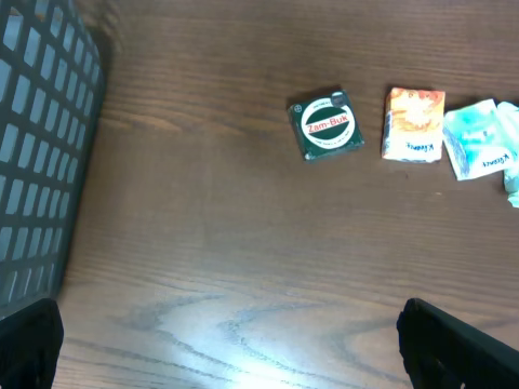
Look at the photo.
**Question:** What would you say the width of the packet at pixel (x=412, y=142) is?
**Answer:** Roughly 5.6 cm.

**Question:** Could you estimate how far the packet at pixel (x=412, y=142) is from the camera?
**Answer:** I'd say 36.1 cm.

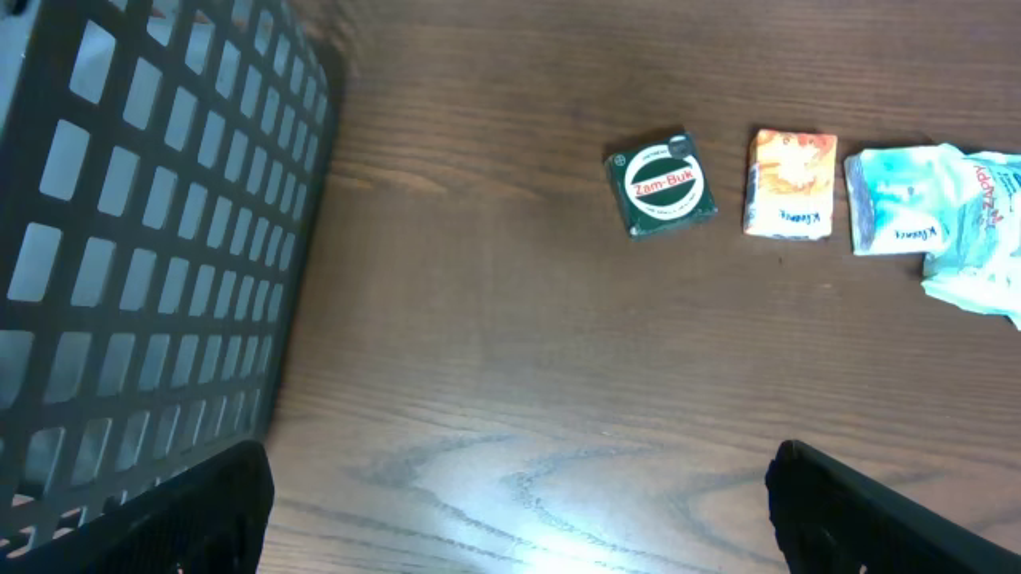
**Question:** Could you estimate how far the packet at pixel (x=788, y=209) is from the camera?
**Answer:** I'd say 36.1 cm.

